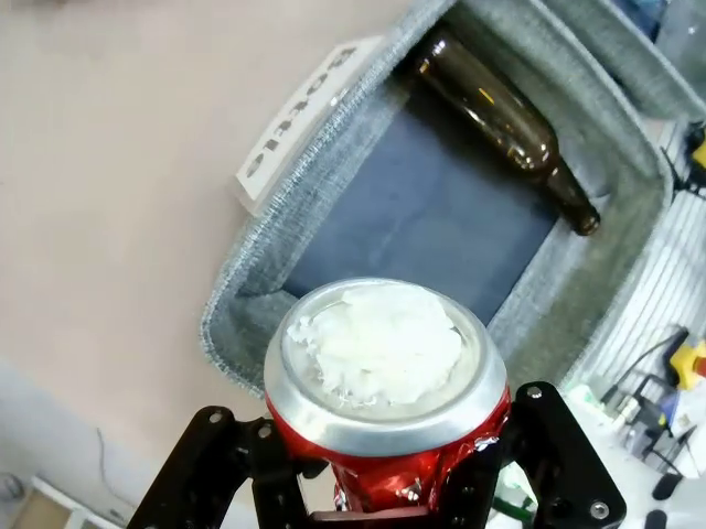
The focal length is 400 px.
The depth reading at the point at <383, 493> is 8.6 centimeters.
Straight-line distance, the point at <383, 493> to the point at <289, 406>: 3.2 centimeters.
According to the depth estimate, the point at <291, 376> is 9.7 centimeters from the camera.
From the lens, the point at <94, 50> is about 21.2 centimeters away.
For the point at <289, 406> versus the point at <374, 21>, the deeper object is the point at <374, 21>.
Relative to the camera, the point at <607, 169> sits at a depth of 27.7 centimeters.
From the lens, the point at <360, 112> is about 25.3 centimeters away.
